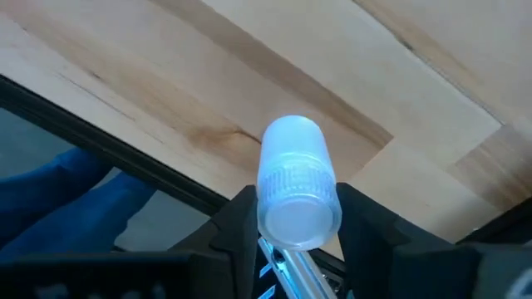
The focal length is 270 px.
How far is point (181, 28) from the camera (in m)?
0.126
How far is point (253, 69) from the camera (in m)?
0.132
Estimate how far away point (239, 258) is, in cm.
6.9
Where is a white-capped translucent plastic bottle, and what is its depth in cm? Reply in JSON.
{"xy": [300, 211], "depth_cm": 8.9}
